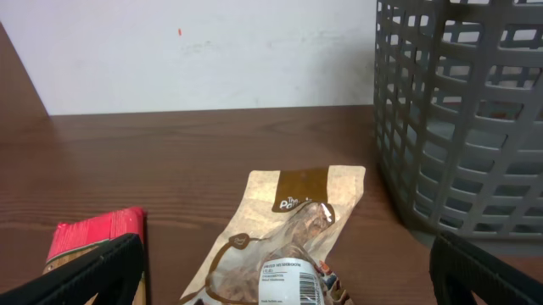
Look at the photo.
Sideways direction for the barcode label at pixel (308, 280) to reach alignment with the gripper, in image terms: left.
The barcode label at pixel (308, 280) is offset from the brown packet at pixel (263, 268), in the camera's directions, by 35 millimeters to the right, 3 millimeters down and 16 millimeters back.
